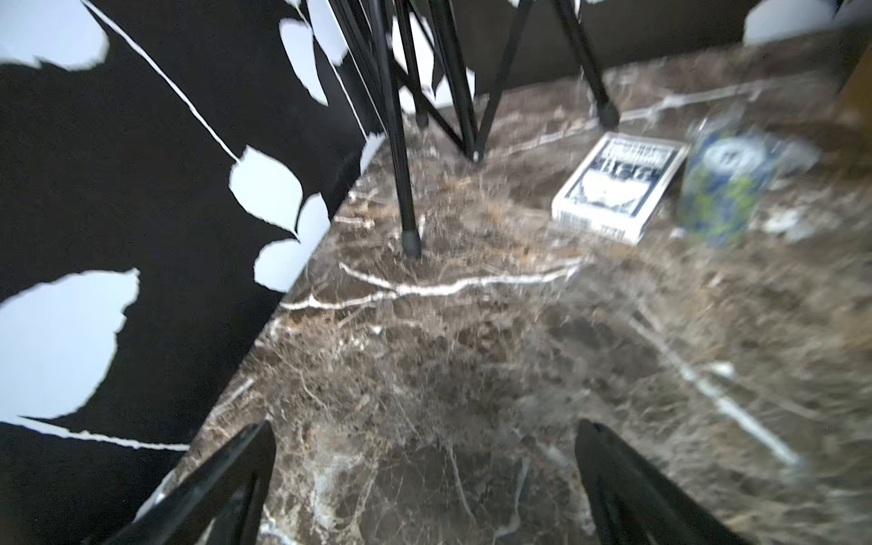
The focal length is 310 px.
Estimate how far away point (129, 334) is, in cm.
24.9
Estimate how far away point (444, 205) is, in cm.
33.2
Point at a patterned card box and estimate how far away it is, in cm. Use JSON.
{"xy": [618, 185], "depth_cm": 24.0}
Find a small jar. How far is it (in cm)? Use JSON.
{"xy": [722, 189], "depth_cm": 18.2}
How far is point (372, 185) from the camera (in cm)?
40.4
